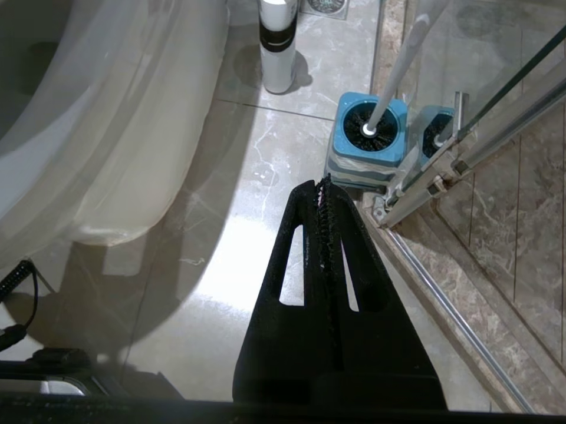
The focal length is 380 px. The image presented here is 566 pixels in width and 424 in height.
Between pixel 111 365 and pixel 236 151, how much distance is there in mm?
416

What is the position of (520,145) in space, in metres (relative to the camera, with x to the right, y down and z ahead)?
(0.418, -0.118, 0.673)

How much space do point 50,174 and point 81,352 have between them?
1.320 ft

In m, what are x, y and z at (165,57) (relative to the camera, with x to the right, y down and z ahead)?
(-0.131, -0.171, 0.419)

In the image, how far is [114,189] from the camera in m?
0.490

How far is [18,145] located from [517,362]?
0.655 m

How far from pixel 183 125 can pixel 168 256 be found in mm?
224

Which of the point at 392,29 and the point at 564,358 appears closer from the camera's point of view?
the point at 564,358

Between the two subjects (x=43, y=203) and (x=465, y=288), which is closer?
(x=43, y=203)

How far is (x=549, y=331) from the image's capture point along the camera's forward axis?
0.585m

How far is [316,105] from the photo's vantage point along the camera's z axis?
722 millimetres

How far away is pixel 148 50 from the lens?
35.7cm

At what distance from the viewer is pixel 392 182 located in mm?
564

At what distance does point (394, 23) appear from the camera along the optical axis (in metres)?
0.715

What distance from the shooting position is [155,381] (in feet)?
1.983

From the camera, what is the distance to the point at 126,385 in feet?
1.978
